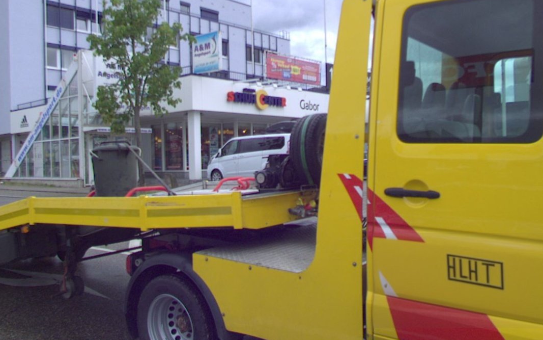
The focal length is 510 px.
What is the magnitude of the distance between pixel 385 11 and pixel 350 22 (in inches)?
7.3

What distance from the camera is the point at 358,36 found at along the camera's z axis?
2588mm

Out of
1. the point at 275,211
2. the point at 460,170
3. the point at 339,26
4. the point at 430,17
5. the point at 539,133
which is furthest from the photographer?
the point at 275,211

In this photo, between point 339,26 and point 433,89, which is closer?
point 433,89

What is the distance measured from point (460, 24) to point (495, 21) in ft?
1.19

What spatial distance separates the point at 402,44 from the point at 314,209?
1660mm

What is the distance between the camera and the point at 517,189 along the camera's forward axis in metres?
2.08

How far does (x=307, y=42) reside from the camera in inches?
99.7

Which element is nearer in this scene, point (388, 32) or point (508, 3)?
point (508, 3)

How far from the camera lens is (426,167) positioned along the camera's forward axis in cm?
231

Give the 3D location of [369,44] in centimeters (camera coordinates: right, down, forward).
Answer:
(48, -60, 250)

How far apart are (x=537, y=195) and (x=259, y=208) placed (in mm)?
1813

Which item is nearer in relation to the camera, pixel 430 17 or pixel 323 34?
pixel 430 17

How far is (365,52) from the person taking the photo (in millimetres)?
2505

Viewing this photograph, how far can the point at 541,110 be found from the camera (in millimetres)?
2070

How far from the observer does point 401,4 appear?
2.41 metres

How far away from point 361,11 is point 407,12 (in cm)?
25

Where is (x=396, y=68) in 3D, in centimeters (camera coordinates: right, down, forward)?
(58, -47, 242)

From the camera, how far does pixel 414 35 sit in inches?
93.6

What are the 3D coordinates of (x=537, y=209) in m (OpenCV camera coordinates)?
(1.04, 0.15, 2.06)

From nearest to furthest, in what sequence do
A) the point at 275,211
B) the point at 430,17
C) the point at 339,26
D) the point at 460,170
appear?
the point at 460,170, the point at 430,17, the point at 339,26, the point at 275,211

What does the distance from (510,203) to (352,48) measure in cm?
102

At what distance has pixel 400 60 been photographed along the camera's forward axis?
7.82 feet
